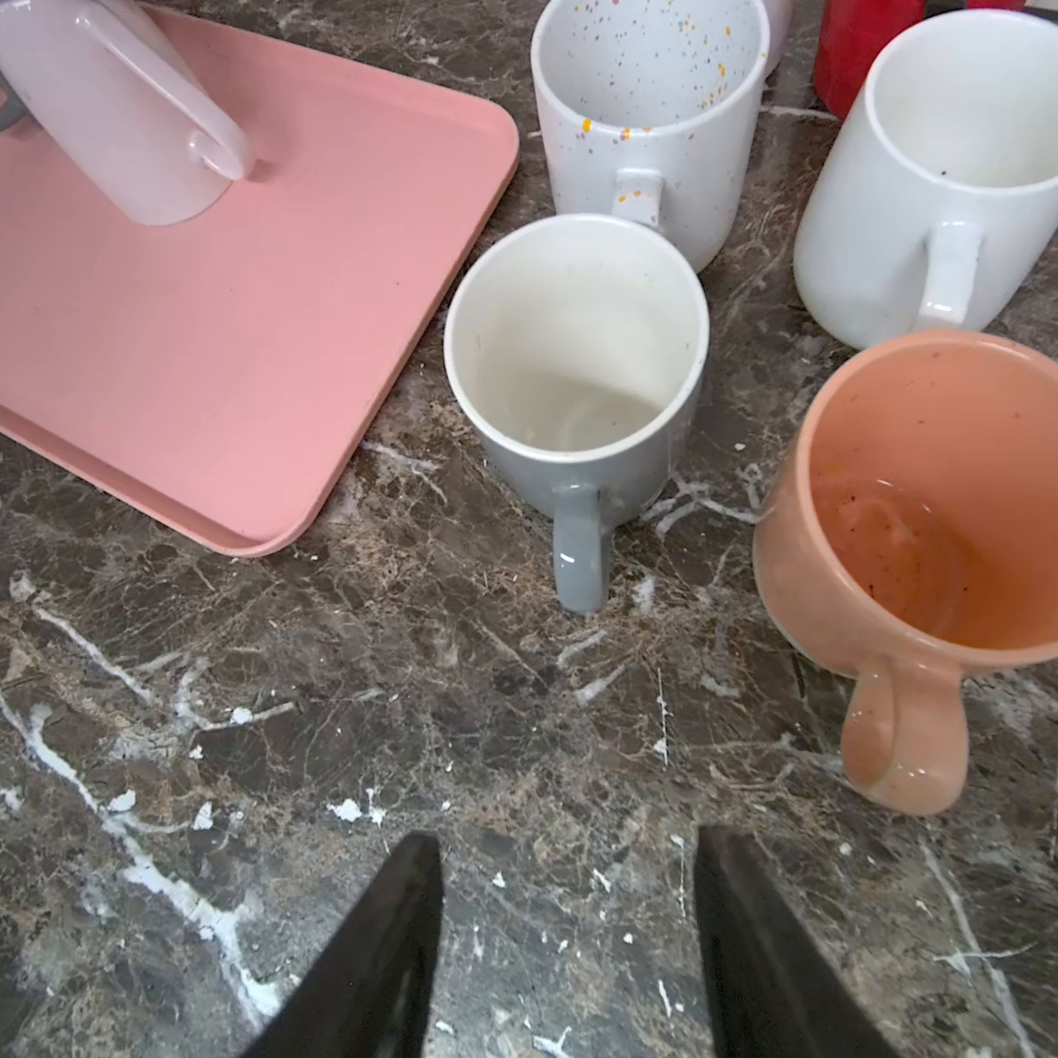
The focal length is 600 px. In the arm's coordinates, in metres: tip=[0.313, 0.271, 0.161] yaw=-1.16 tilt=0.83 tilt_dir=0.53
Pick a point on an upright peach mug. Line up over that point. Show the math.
Upright peach mug: at (962, 510)
Where the gripper would land: (612, 799)
Gap right in the image ≈ 0.139 m
Gap up in the image ≈ 0.096 m
Image right, in the arm's axes = (cos(yaw), sin(yaw)) = (cos(-1.16), sin(-1.16)) = (0.399, -0.917)
Image up, in the arm's axes = (-sin(yaw), cos(yaw)) = (0.917, 0.399)
Move = gap right × image right + gap up × image up = 0.139 × (0.399, -0.917) + 0.096 × (0.917, 0.399) = (0.143, -0.089) m
Goal = tip + move = (0.313, 0.271) + (0.143, -0.089) = (0.456, 0.182) m
Distance to move = √(0.143² + (-0.089)²) = 0.168 m
Lined up to begin with (within 0.02 m)? 0.168 ≥ 0.02, so no
